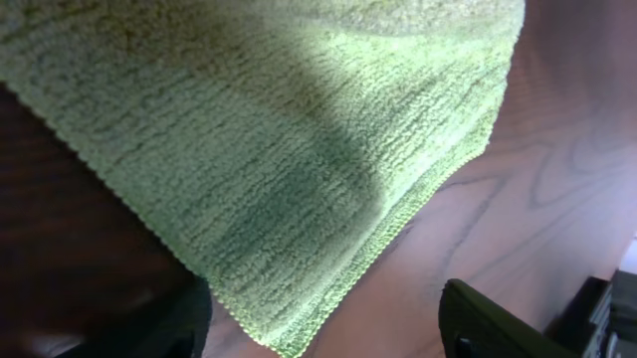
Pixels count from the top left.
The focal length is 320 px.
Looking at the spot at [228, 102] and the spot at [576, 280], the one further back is the spot at [576, 280].
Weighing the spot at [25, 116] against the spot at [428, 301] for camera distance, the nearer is the spot at [25, 116].
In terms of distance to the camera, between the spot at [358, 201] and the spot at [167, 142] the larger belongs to the spot at [358, 201].
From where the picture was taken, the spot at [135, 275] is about 8.5 cm away.
